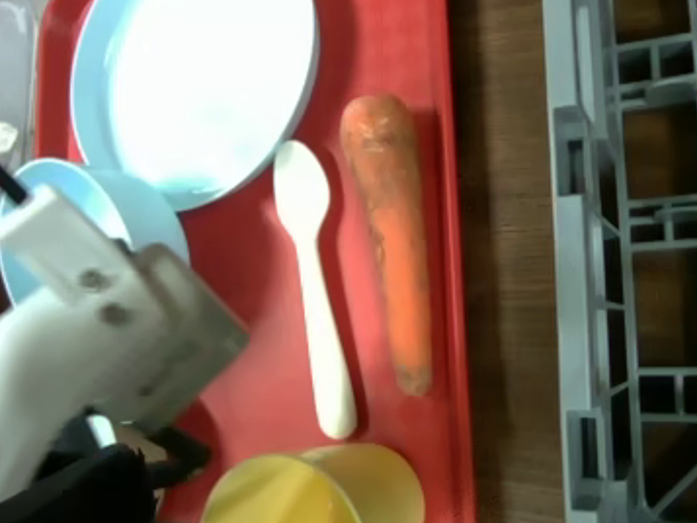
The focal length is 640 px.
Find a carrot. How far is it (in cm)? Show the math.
Position in the image: (379, 123)
Opposite edges: (372, 97), (421, 393)
Size in pixels = sqrt((421 - 372)**2 + (393 - 97)**2) = 300 px
Physical size ~ 14.2 cm
Depth = focal length * physical size / size in pixels = 640 * 14.2 / 300 = 30.3 cm
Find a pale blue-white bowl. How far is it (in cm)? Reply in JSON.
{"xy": [127, 207], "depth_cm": 32.1}
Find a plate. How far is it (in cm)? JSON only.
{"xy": [196, 53], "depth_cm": 39.1}
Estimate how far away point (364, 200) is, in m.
0.308
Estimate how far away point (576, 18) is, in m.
0.211
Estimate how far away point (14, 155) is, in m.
0.437
